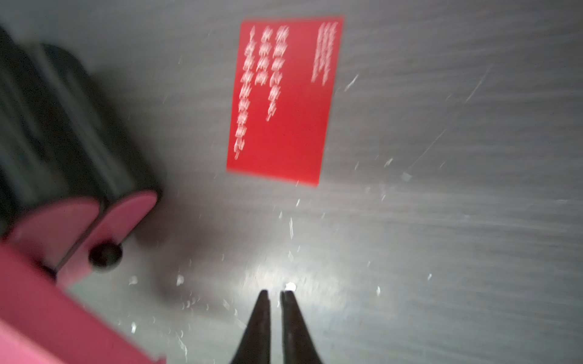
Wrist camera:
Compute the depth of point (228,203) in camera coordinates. 22.2 cm
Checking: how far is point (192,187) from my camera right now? 23.4 cm
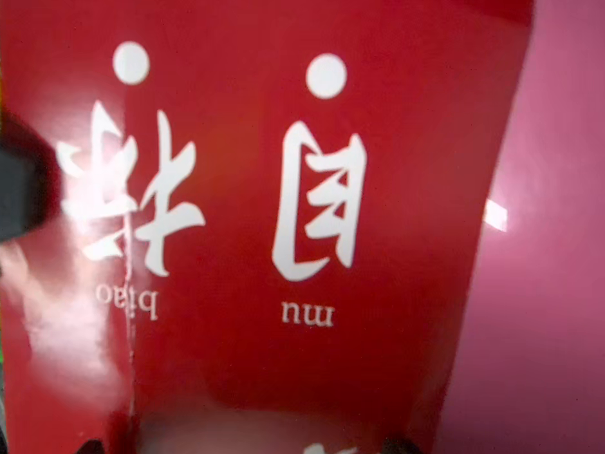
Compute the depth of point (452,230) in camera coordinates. 9.0 cm
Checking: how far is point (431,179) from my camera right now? 8.7 cm
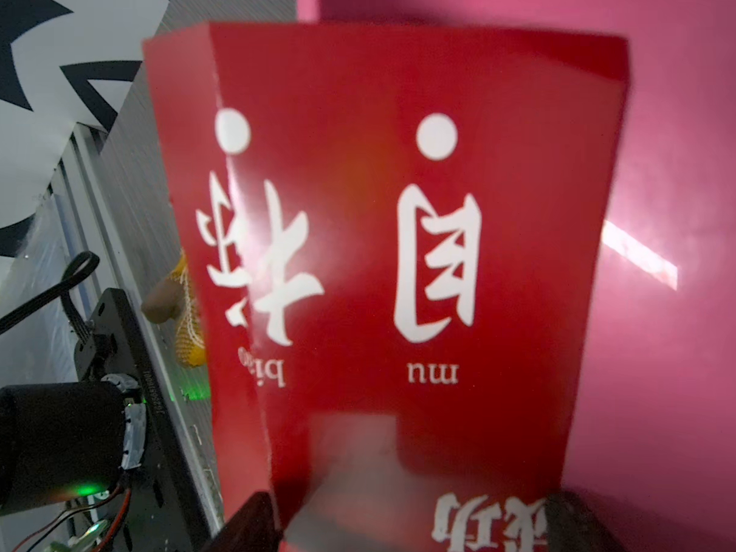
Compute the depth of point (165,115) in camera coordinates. 8.8 cm
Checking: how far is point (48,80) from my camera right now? 41.6 cm
